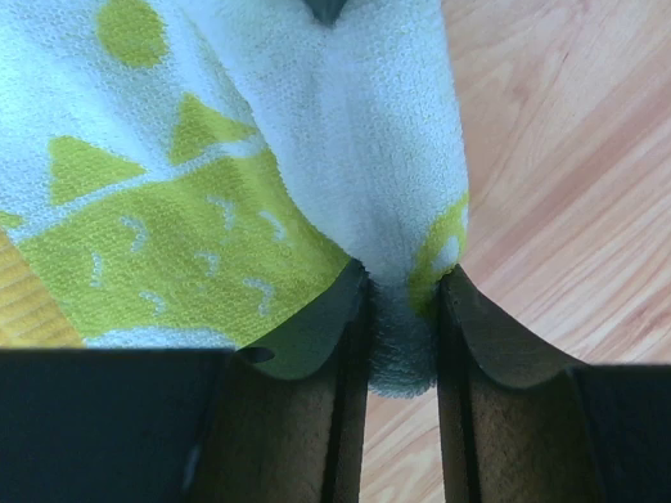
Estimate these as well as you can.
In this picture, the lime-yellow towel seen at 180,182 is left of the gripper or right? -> left
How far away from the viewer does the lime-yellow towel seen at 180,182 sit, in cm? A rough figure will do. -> 13
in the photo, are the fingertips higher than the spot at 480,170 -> no
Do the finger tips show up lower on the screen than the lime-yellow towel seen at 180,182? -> yes
